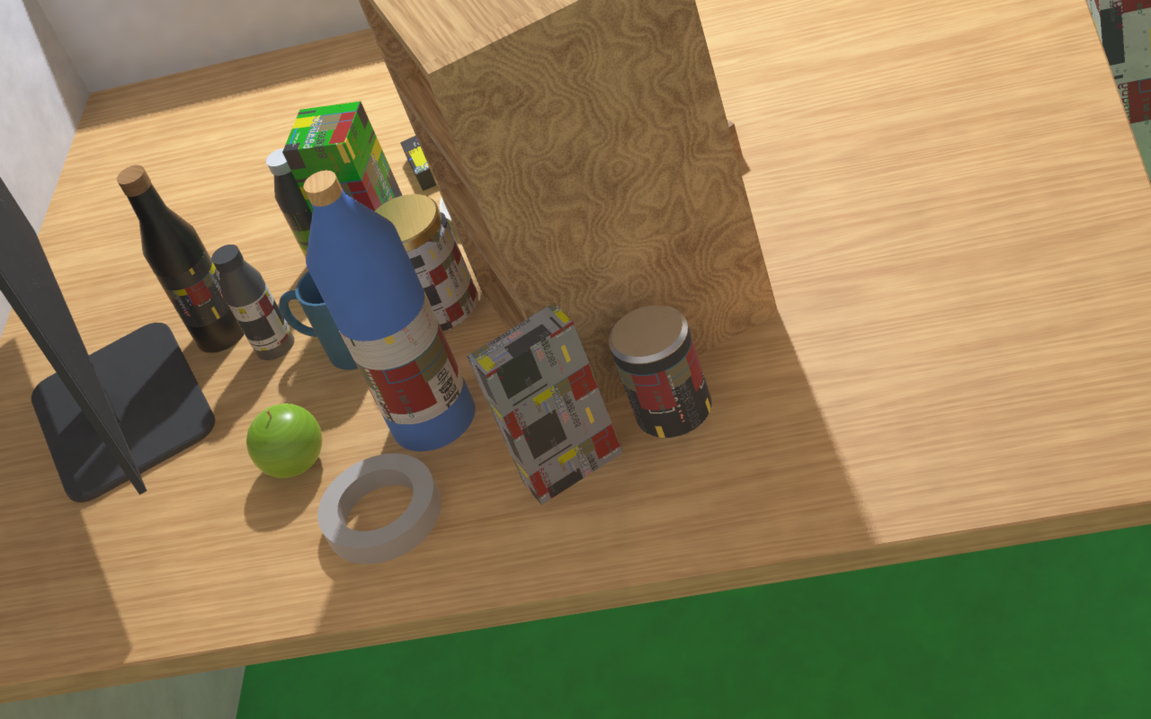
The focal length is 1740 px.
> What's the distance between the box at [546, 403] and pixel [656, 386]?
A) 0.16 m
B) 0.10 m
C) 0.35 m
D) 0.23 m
B) 0.10 m
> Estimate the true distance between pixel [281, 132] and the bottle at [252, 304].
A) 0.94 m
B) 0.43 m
B) 0.43 m
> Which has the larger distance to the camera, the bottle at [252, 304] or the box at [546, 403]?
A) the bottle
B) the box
A) the bottle
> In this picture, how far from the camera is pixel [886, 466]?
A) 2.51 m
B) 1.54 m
B) 1.54 m
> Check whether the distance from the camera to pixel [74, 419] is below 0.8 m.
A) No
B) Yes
A) No
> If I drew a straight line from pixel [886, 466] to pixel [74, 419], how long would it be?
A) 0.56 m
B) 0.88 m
B) 0.88 m
